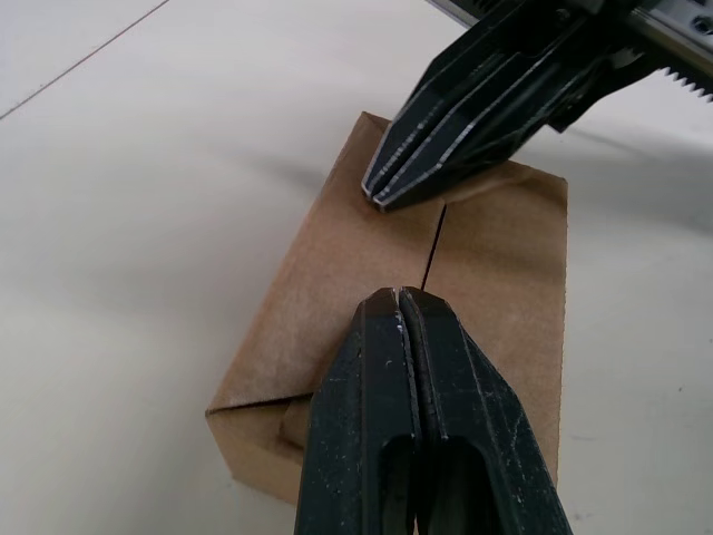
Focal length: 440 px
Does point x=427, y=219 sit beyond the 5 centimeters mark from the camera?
Yes
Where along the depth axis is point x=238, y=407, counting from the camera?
8.7 centimeters
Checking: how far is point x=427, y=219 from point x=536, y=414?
5.5 centimeters
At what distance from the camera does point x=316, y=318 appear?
9.8 centimeters
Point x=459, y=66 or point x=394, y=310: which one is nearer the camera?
Point x=394, y=310
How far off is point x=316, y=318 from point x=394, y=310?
2.4 centimeters
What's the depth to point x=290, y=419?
8.7 centimeters
